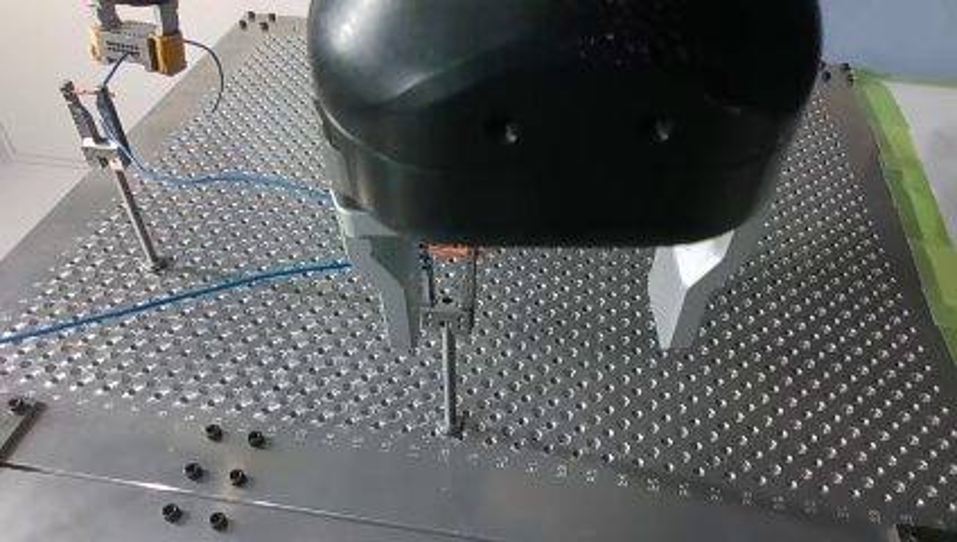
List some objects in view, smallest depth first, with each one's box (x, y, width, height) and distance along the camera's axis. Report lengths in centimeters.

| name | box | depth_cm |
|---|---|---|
| metal clamp | [422, 248, 57, 188] | 38.3 |
| small black cap | [160, 504, 23, 18] | 43.0 |
| metal clamp | [61, 81, 106, 190] | 50.3 |
| yellow and gray connector | [88, 0, 99, 75] | 51.7 |

